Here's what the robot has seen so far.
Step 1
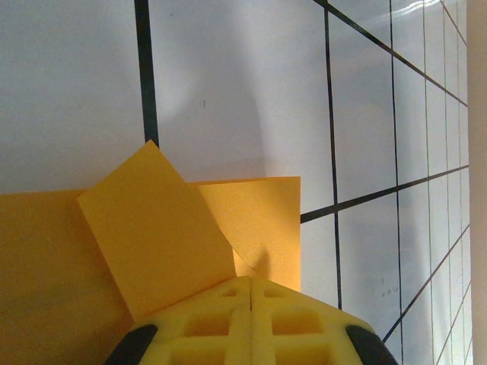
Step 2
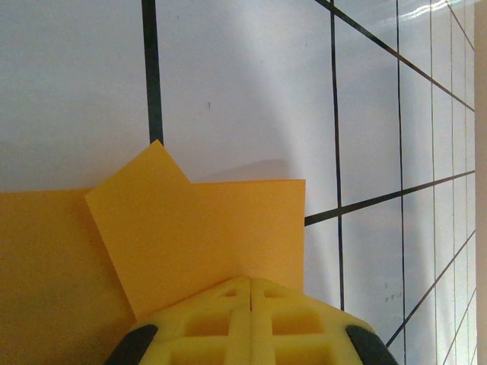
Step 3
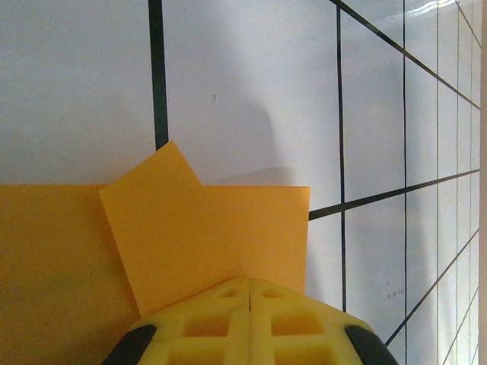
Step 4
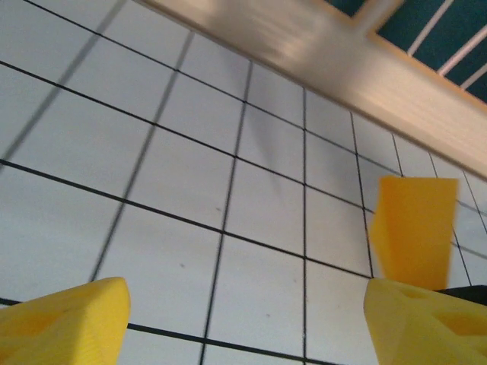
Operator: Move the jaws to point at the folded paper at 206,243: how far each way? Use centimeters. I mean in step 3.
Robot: 1.1 cm to the left, 2.2 cm up
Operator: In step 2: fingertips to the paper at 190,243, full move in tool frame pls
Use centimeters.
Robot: 1.4 cm to the left, 2.5 cm up, 0.7 cm back
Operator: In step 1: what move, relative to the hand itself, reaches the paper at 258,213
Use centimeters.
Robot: 0.4 cm to the right, 2.0 cm up, 1.5 cm forward
